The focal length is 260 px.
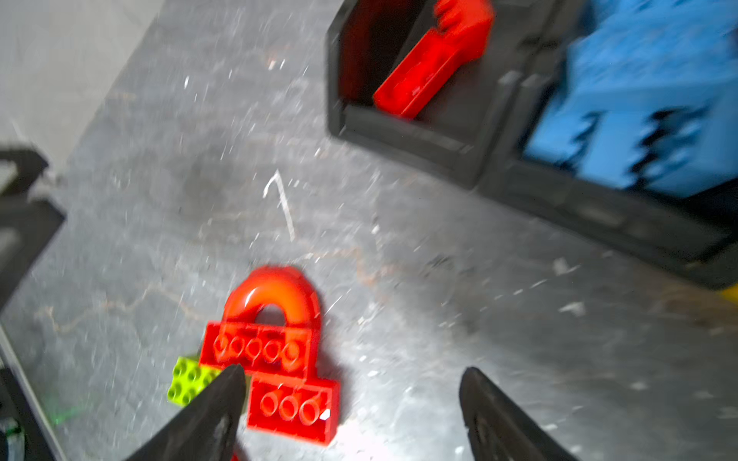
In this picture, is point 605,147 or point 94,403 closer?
point 605,147

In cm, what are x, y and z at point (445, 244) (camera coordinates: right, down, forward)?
(6.9, 1.0, 19.4)

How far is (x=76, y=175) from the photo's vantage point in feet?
1.197

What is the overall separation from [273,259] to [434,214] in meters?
0.146

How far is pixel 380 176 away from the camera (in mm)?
222

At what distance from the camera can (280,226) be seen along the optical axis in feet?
0.794

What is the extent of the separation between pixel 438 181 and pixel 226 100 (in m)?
0.260

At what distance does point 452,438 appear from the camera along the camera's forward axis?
0.166m

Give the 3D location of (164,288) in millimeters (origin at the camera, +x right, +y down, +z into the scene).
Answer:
(-196, 56, 268)

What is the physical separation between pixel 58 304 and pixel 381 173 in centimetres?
41.8

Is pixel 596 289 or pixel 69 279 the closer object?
pixel 596 289

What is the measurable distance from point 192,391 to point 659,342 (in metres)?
0.317

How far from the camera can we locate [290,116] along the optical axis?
268 millimetres

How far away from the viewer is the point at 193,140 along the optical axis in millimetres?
305

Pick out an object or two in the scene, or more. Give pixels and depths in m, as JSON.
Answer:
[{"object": "arch", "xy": [275, 295], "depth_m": 0.213}]

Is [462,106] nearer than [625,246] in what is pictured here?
No

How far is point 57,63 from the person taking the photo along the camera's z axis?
1.288 ft

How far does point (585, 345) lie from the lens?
6.19 inches
